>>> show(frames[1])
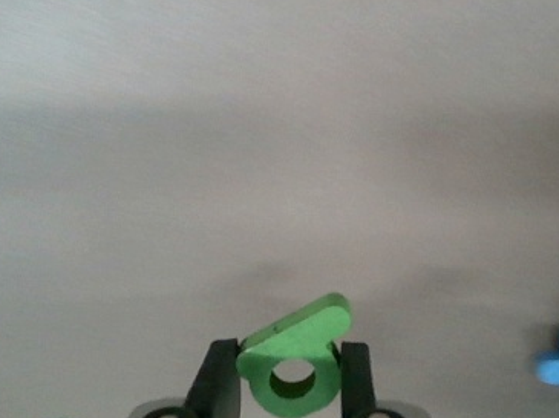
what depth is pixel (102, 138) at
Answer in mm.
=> Around 205 millimetres.
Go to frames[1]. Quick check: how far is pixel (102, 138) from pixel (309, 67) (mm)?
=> Straight line: 75 millimetres.
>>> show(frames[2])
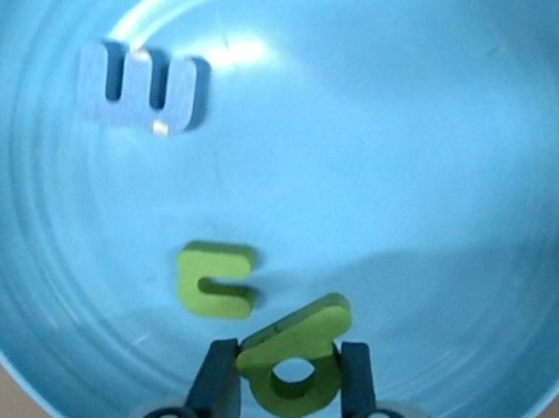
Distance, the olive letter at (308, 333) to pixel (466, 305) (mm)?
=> About 64 millimetres.
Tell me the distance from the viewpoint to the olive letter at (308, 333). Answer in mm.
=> Somewhere near 149 millimetres.
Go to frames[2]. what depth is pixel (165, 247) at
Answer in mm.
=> That's 199 millimetres.
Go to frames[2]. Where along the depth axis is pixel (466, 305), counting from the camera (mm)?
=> 186 millimetres from the camera.
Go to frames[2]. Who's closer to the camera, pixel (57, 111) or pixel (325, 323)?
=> Pixel (325, 323).
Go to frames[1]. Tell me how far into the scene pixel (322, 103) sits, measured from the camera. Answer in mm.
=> 191 millimetres, roughly.
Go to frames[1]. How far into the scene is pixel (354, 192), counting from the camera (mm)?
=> 196 millimetres from the camera.
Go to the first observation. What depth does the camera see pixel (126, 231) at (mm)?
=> The depth is 211 millimetres.
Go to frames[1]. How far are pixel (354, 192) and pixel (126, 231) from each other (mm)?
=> Somewhere around 80 millimetres.
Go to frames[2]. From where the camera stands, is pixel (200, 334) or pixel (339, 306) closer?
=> Pixel (339, 306) is closer.
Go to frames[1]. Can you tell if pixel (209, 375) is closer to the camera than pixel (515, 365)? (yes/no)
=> yes
